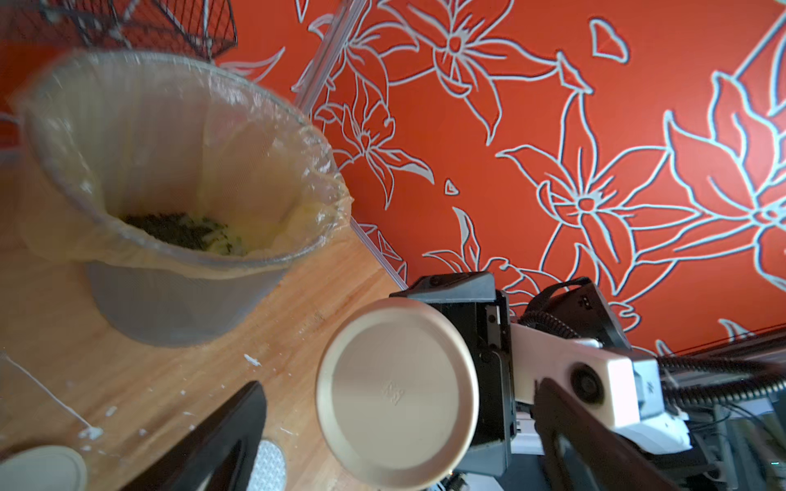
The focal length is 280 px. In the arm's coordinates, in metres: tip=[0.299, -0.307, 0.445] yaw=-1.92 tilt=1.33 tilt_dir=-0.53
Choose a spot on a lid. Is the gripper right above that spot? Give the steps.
Lid: at (397, 379)
Spot straight below the gripper: (316, 433)
Error right in the picture ≈ 0.025 m
Error up in the picture ≈ 0.020 m
Picture right, in the arm's axes = (cos(yaw), sin(yaw)) = (cos(-1.92), sin(-1.92)) = (-0.342, -0.940)
Picture up, in the arm's axes = (-sin(yaw), cos(yaw)) = (0.940, -0.342)
Move = error right × picture right + error up × picture up = 0.025 × (-0.342, -0.940) + 0.020 × (0.940, -0.342) = (0.010, -0.030) m
Goal = tip + move = (0.299, -0.307) + (0.010, -0.030) = (0.309, -0.337) m
Length of the move = √(0.010² + (-0.030)²) = 0.032 m
Lined up (within 0.02 m)? 0.032 ≥ 0.02, so no
